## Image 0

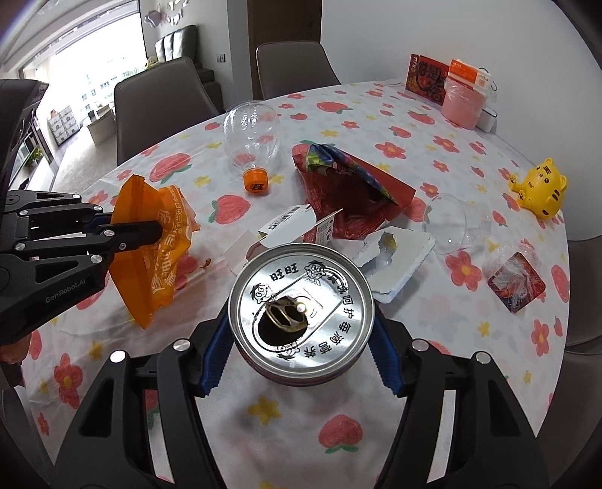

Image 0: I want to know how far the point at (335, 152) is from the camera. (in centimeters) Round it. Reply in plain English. The point at (335, 152) sits 19 cm from the camera.
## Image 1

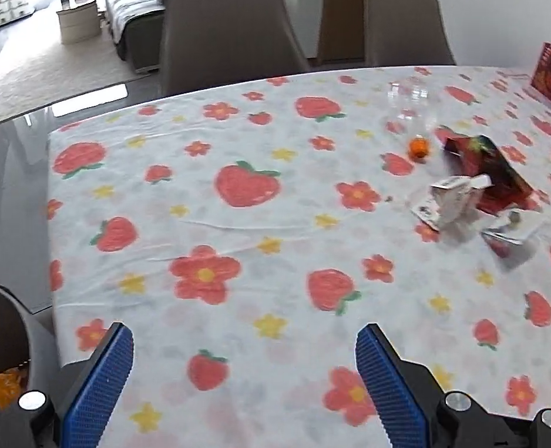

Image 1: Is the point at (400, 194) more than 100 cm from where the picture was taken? no
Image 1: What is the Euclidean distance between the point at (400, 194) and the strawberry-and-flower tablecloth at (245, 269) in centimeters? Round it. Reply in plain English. The segment joining the point at (400, 194) and the strawberry-and-flower tablecloth at (245, 269) has a length of 23 cm.
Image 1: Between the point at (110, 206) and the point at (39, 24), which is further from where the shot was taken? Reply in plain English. Measured from the camera, the farther of the point at (39, 24) and the point at (110, 206) is the point at (39, 24).
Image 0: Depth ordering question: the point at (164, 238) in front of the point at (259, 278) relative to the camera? no
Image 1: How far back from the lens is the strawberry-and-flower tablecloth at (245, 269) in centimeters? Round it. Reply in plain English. The camera is separated from the strawberry-and-flower tablecloth at (245, 269) by 35 cm.
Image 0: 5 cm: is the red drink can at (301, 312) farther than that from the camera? yes
